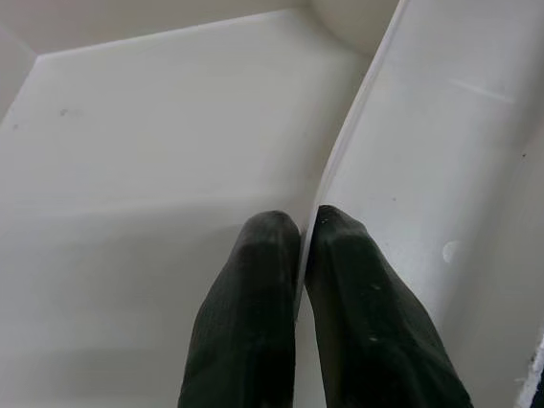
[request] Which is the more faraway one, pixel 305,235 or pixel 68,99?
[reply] pixel 68,99
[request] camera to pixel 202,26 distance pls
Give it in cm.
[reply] 19.9
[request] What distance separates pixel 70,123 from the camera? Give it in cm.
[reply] 20.1
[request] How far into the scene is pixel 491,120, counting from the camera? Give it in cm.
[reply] 13.2
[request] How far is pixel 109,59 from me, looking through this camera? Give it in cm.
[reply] 21.5
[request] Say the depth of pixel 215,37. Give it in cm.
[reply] 19.4
